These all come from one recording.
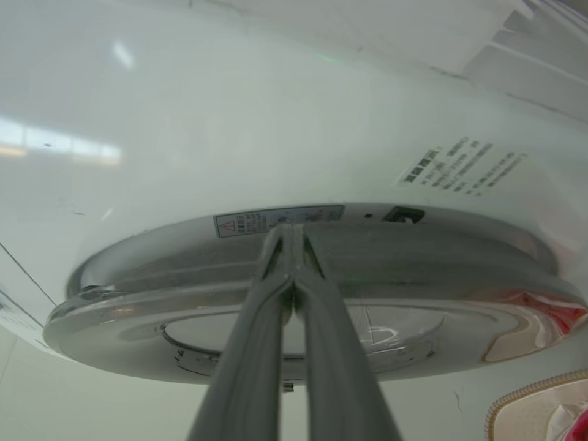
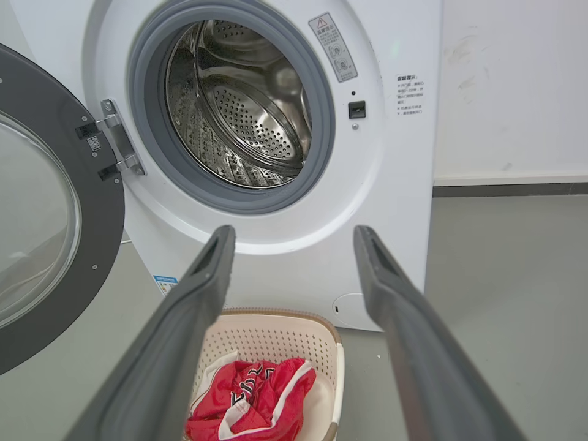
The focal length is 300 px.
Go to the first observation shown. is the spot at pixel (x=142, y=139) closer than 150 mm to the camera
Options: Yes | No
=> Yes
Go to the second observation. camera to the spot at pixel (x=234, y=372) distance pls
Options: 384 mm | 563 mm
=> 563 mm
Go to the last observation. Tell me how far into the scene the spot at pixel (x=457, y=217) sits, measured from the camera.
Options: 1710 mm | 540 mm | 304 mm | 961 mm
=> 961 mm
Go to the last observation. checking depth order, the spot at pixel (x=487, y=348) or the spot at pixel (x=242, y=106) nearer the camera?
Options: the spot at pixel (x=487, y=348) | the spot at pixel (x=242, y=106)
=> the spot at pixel (x=487, y=348)
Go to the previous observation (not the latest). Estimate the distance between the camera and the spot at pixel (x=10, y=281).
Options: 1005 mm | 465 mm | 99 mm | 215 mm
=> 215 mm
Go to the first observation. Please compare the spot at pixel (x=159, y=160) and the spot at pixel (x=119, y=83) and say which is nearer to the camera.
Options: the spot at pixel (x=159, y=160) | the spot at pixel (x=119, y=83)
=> the spot at pixel (x=119, y=83)
